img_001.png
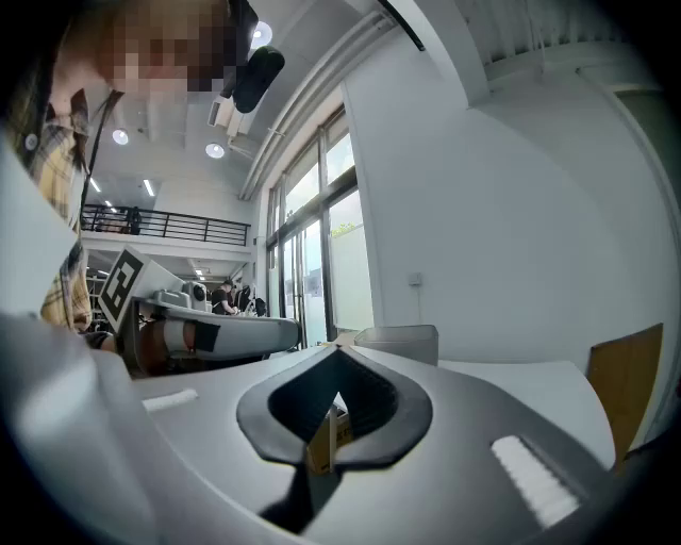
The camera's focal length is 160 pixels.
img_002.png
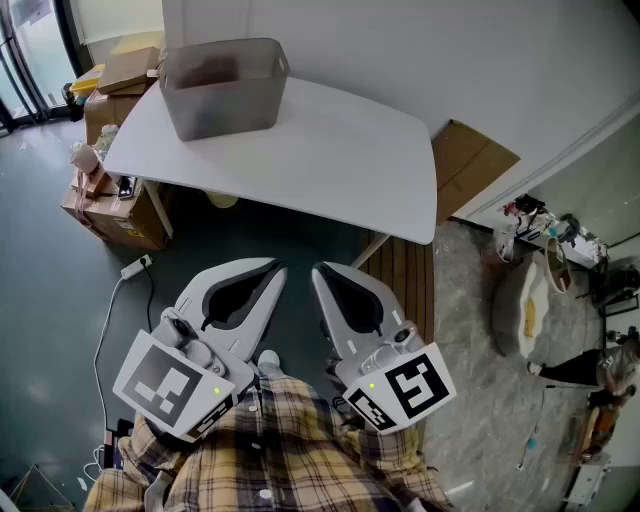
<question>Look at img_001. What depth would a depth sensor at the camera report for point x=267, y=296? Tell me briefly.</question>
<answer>Depth: 4.15 m.</answer>
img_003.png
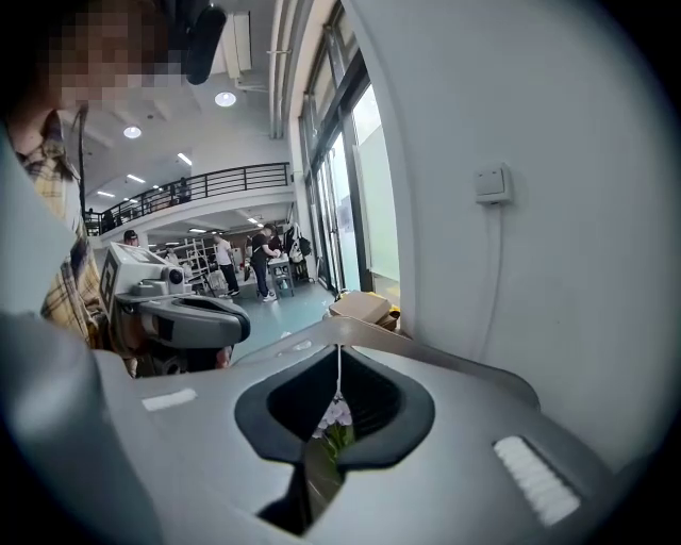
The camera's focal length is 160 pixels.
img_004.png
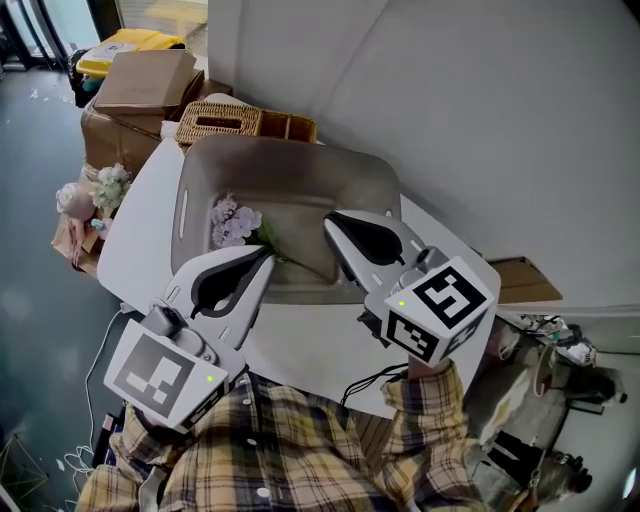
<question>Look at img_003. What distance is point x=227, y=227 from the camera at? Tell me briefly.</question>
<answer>Close to 4.95 m.</answer>
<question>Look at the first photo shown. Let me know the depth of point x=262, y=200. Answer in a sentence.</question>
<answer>It's 4.56 m away.</answer>
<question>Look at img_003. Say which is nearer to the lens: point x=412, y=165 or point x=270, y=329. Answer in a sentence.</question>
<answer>Point x=412, y=165 sits closer.</answer>
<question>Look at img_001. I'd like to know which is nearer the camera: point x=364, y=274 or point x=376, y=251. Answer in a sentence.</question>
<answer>I'd say point x=376, y=251.</answer>
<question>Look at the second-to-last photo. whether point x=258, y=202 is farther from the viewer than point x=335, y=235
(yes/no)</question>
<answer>Yes.</answer>
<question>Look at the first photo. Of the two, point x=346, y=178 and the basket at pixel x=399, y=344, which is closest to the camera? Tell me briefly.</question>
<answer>The basket at pixel x=399, y=344.</answer>
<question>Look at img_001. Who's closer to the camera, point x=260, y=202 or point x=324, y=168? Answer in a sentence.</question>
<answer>That would be point x=324, y=168.</answer>
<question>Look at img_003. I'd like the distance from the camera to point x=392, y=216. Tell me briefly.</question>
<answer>Estimated at 1.20 m.</answer>
